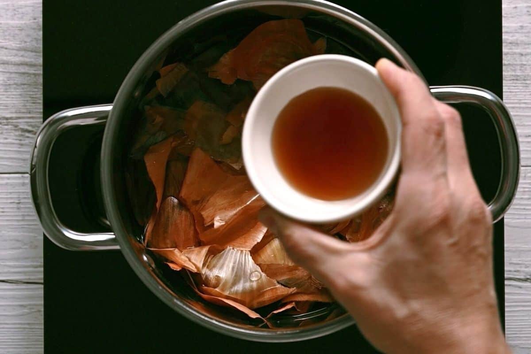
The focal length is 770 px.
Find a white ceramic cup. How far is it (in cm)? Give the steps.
Location: (268, 116)
Opposite edges: (284, 213), (347, 57)
Span in the image = sqrt((347 - 284)^2 + (213 - 57)^2) = 168 px
Real span: about 8.6 cm
Depth = focal length * real span / span in the image = 770 * 8.6 / 168 = 39.4 cm
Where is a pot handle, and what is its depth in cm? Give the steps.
Location: (42, 178)
Opposite edges: (60, 112), (67, 249)
Span in the image = sqrt((67 - 60)^2 + (249 - 112)^2) = 137 px
Real span: about 7.7 cm
Depth = focal length * real span / span in the image = 770 * 7.7 / 137 = 43.3 cm
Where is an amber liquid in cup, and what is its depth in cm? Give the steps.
Location: (330, 143)
Opposite edges: (279, 114), (380, 172)
Span in the image = sqrt((380 - 279)^2 + (172 - 114)^2) = 116 px
Real span: about 6.4 cm
Depth = focal length * real span / span in the image = 770 * 6.4 / 116 = 42.5 cm
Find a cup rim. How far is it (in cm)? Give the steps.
Location: (283, 197)
Opposite edges: (287, 65), (342, 220)
Span in the image = sqrt((342 - 287)^2 + (220 - 65)^2) = 164 px
Real span: about 8.2 cm
Depth = focal length * real span / span in the image = 770 * 8.2 / 164 = 38.5 cm
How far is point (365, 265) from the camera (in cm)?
37.9
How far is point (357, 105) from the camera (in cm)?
41.6
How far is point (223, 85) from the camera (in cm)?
46.6
